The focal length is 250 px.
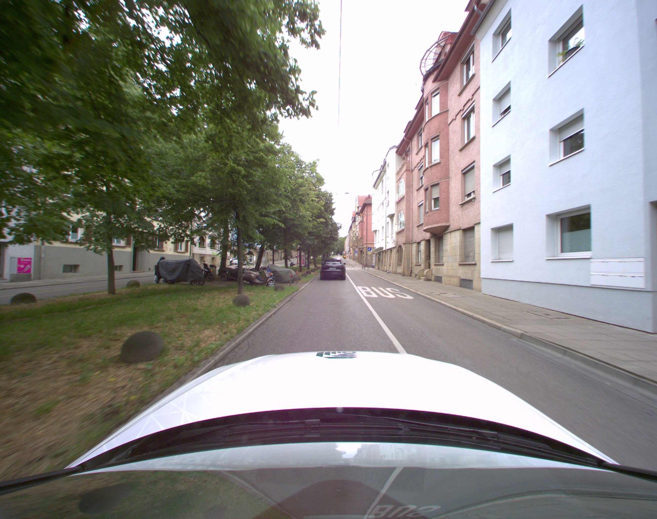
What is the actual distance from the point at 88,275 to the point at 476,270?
26.2 meters

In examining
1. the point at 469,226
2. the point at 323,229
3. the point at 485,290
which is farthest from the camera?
the point at 323,229

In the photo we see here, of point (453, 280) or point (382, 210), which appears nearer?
point (453, 280)

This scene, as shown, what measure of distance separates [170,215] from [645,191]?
13.2 metres

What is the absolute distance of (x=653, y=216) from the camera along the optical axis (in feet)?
17.5

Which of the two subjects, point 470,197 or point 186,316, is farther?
point 470,197

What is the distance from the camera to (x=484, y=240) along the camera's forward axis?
11205 mm

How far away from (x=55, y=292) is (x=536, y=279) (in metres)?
19.2

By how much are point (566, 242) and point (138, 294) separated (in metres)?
14.4

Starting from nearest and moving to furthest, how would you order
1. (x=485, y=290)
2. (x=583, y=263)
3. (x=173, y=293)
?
(x=583, y=263), (x=173, y=293), (x=485, y=290)

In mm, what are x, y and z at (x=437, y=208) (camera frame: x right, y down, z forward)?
(6717, -3106, 15764)

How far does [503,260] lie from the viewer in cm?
991

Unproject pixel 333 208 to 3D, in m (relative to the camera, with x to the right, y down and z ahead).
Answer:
(0.03, -6.11, 30.62)

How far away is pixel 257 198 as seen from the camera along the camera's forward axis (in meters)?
9.02

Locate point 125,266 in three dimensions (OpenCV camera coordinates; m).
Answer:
(-18.16, 0.76, 21.49)

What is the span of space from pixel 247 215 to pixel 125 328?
5.19 meters

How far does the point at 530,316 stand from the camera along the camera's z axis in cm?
685

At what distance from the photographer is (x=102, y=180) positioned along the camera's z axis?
4.20 meters

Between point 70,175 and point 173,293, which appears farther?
point 173,293

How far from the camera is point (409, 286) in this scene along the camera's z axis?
14234mm

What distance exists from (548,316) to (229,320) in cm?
835

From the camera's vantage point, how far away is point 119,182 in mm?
4355

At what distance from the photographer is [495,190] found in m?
10.4
